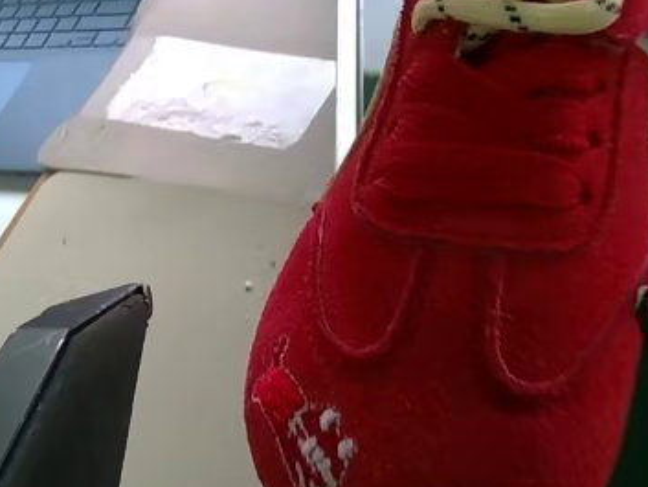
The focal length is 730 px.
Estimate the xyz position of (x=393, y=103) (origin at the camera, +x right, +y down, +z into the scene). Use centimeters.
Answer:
(1.2, -2.4, 12.8)

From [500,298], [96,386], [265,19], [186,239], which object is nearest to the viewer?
[96,386]

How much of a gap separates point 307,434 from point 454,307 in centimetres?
3.1

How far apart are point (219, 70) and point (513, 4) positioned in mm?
219

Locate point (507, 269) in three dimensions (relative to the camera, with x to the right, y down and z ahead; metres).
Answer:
(0.028, 0.004, 0.111)

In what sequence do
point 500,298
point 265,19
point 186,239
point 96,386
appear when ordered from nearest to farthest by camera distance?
point 96,386, point 500,298, point 186,239, point 265,19

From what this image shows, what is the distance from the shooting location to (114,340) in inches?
3.50

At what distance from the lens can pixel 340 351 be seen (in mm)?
115

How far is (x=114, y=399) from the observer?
0.087 meters

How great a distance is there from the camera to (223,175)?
0.277m

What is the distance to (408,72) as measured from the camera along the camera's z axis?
5.02 inches

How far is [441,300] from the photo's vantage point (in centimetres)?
11.2

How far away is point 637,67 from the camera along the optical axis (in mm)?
119

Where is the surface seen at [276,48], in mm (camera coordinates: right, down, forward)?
(-21, -85, 320)

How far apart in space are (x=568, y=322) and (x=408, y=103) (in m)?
0.046

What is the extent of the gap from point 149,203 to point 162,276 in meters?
0.039

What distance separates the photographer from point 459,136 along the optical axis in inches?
4.67

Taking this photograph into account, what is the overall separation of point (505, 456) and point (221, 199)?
18.4cm

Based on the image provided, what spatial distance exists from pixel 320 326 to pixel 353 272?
1.0 centimetres

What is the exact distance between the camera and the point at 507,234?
0.112 meters

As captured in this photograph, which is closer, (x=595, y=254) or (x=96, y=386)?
(x=96, y=386)

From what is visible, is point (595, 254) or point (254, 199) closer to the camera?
point (595, 254)

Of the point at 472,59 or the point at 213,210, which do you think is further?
the point at 213,210
